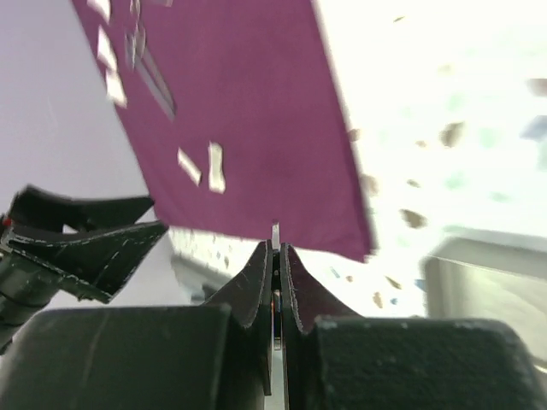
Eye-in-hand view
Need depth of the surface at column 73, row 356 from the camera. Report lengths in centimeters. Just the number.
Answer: 3.1
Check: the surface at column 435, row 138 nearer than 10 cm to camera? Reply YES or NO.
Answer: NO
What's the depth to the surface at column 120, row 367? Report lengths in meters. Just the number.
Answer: 0.030
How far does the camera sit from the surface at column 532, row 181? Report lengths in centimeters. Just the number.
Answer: 17.8
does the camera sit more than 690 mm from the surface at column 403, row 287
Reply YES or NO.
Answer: NO
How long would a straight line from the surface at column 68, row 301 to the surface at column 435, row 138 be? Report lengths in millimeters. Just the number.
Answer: 789
